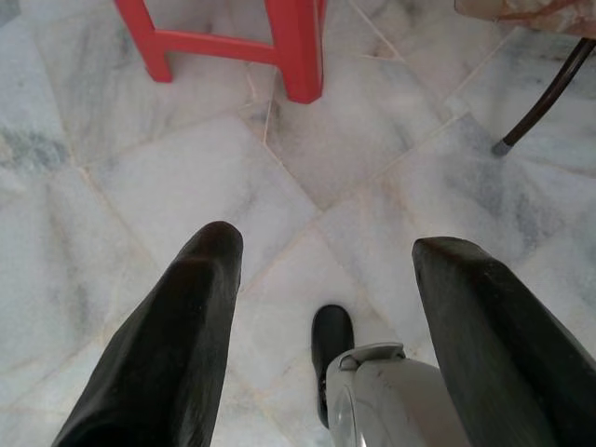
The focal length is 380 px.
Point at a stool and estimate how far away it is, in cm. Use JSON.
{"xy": [294, 19], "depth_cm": 51.1}
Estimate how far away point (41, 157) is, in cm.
70.9
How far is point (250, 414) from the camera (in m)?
0.621
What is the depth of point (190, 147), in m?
0.698
